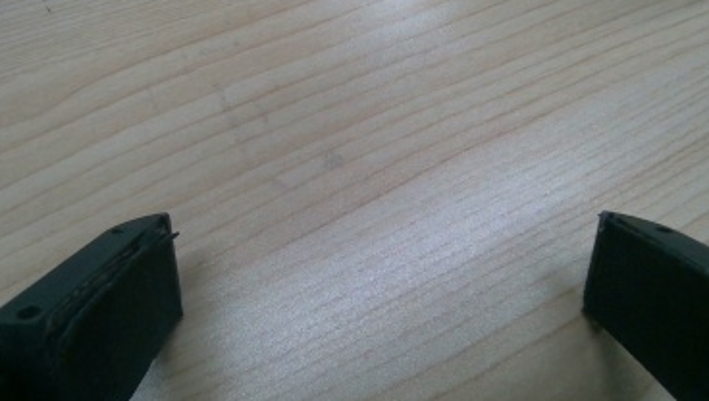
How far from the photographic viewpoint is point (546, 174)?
11.4cm

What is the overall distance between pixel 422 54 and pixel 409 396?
0.098 metres

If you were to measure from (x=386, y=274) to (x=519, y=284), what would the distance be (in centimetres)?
3.1

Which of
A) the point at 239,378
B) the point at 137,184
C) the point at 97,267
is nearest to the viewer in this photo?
the point at 97,267

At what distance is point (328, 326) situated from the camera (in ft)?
0.310

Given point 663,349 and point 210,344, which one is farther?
point 210,344

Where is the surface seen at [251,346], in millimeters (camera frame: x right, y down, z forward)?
(-23, 33, 92)

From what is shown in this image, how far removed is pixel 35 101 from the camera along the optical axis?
0.397ft

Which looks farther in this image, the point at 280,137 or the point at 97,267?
the point at 280,137

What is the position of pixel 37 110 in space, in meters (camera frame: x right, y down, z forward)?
(-0.094, -0.027, 0.119)

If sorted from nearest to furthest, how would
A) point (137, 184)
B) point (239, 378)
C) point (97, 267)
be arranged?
point (97, 267), point (239, 378), point (137, 184)

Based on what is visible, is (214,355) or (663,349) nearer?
(663,349)

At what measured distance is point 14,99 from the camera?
0.121 metres

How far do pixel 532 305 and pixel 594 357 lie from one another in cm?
1.6

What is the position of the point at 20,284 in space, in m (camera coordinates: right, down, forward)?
(-0.081, 0.020, 0.097)

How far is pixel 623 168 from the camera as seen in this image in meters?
0.115

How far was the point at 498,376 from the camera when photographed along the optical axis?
9.1 cm

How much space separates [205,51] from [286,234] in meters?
0.069

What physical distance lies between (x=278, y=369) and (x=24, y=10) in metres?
0.148

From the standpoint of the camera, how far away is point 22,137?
0.377 ft

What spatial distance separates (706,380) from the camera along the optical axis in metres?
0.063

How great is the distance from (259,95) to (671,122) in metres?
0.119

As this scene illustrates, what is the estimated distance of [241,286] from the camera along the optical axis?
98 mm
